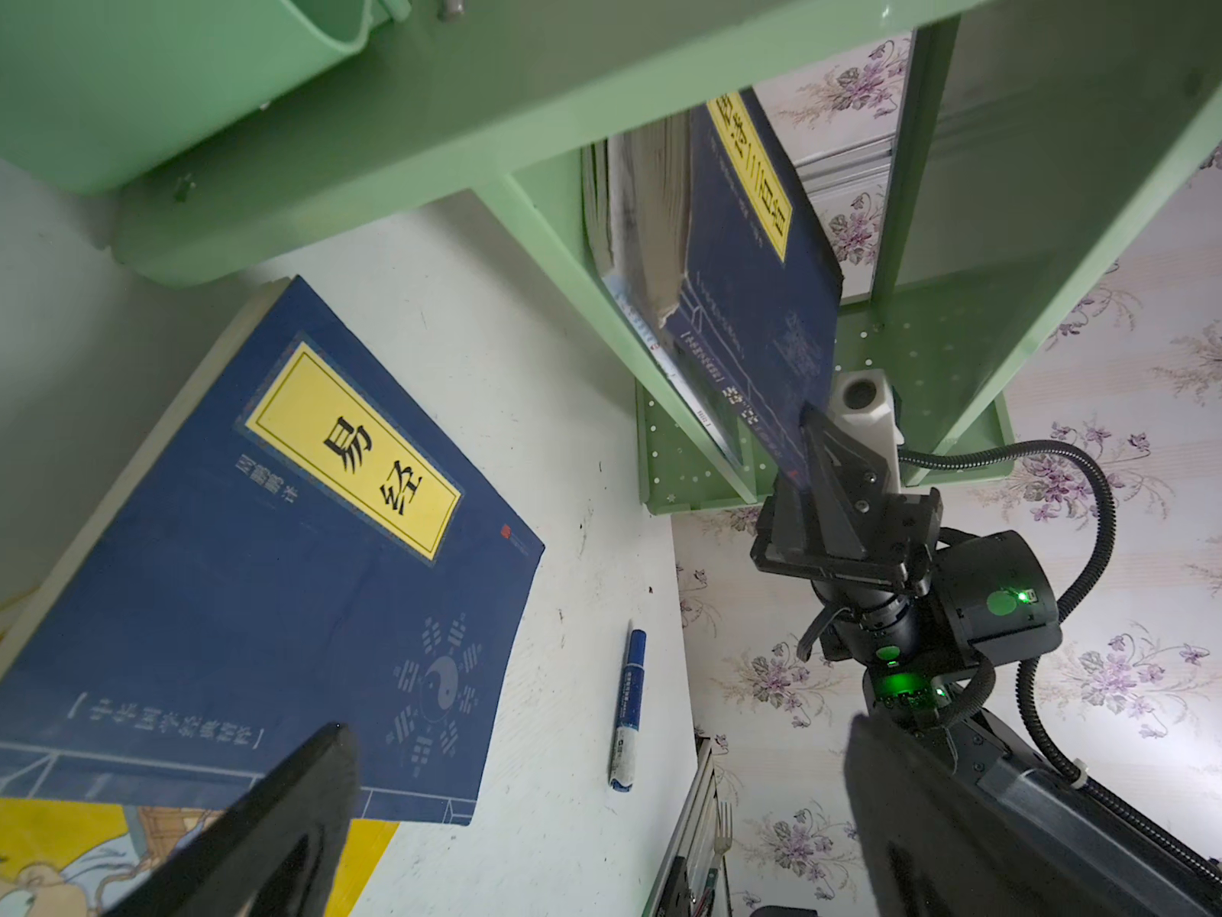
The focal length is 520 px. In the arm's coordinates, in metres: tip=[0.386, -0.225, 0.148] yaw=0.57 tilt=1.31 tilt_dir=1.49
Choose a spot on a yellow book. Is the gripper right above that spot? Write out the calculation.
Yellow book: at (64, 838)
Where the gripper would land: (209, 737)
Gap right in the picture ≈ -0.019 m
Gap up in the picture ≈ -0.018 m
Picture right, in the arm's axes = (cos(yaw), sin(yaw)) = (cos(0.57), sin(0.57)) = (0.842, 0.540)
Picture up, in the arm's axes = (-sin(yaw), cos(yaw)) = (-0.540, 0.842)
Move = gap right × picture right + gap up × picture up = -0.019 × (0.842, 0.540) + (-0.018) × (-0.540, 0.842) = (-0.006, -0.025) m
New position = tip + move = (0.386, -0.225) + (-0.006, -0.025) = (0.380, -0.250) m
Distance to move = √((-0.006)² + (-0.025)²) = 0.026 m
Lined up (within 0.02 m)? 0.026 ≥ 0.02, so no
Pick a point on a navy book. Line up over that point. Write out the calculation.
Navy book: at (293, 575)
Where the gripper would land: (209, 737)
Gap right in the picture ≈ 0.011 m
Gap up in the picture ≈ 0.042 m
Picture right, in the arm's axes = (cos(yaw), sin(yaw)) = (cos(0.57), sin(0.57)) = (0.842, 0.540)
Picture up, in the arm's axes = (-sin(yaw), cos(yaw)) = (-0.540, 0.842)
Move = gap right × picture right + gap up × picture up = 0.011 × (0.842, 0.540) + 0.042 × (-0.540, 0.842) = (-0.013, 0.041) m
New position = tip + move = (0.386, -0.225) + (-0.013, 0.041) = (0.373, -0.184) m
Distance to move = √((-0.013)² + 0.041²) = 0.043 m
Already lined up (within 0.02 m)? 0.043 ≥ 0.02, so no
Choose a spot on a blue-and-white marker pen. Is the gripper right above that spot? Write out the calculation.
Blue-and-white marker pen: at (629, 692)
Where the gripper would land: (209, 737)
Gap right in the picture ≈ 0.376 m
Gap up in the picture ≈ 0.010 m
Picture right, in the arm's axes = (cos(yaw), sin(yaw)) = (cos(0.57), sin(0.57)) = (0.842, 0.540)
Picture up, in the arm's axes = (-sin(yaw), cos(yaw)) = (-0.540, 0.842)
Move = gap right × picture right + gap up × picture up = 0.376 × (0.842, 0.540) + 0.010 × (-0.540, 0.842) = (0.311, 0.211) m
New position = tip + move = (0.386, -0.225) + (0.311, 0.211) = (0.697, -0.014) m
Distance to move = √(0.311² + 0.211²) = 0.376 m
Lined up (within 0.02 m)? 0.376 ≥ 0.02, so no
